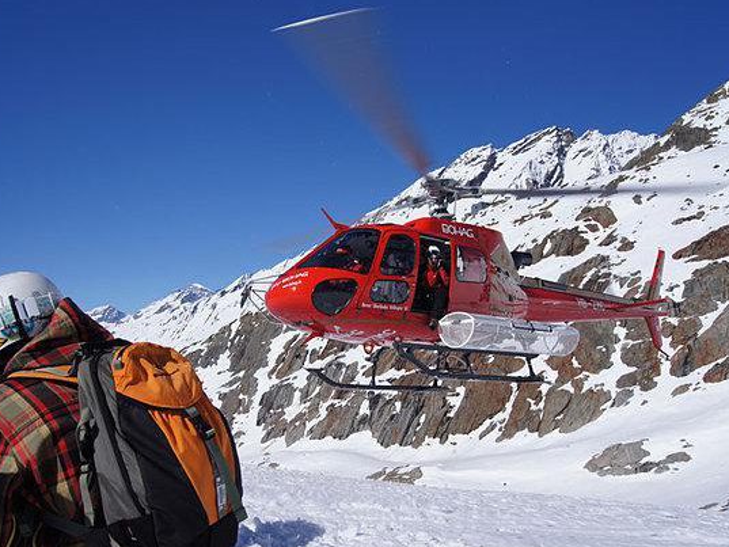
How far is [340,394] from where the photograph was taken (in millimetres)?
64726

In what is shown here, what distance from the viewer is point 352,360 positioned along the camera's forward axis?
6467 centimetres

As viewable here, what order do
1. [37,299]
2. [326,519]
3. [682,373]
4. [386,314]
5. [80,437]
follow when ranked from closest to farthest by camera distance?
1. [80,437]
2. [37,299]
3. [326,519]
4. [386,314]
5. [682,373]

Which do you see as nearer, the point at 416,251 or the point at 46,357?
the point at 46,357

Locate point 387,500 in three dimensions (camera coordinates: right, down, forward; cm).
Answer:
(41, 401, 1145)

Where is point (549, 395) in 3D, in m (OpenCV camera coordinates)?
(12.10, 8.01, 42.32)

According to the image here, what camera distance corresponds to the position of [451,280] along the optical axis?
12.6 meters

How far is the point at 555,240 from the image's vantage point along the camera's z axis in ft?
203

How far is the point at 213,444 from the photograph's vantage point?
2.73 metres

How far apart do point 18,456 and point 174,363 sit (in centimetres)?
69

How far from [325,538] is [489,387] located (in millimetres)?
40241

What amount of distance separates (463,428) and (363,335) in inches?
1421

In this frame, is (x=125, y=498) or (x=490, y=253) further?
(x=490, y=253)

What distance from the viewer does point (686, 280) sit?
43.2 meters

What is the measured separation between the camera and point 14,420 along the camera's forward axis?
8.10 feet

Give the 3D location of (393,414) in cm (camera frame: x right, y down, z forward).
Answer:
(236, 1165, 5340)

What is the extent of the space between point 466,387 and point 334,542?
42.5 meters

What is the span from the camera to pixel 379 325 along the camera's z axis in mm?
12127

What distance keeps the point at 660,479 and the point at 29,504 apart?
97.5ft

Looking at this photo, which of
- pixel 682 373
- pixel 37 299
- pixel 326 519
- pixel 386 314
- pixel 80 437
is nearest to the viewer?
pixel 80 437

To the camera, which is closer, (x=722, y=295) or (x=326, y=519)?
(x=326, y=519)

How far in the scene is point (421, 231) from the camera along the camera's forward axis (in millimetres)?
12478

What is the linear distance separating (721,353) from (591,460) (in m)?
11.6
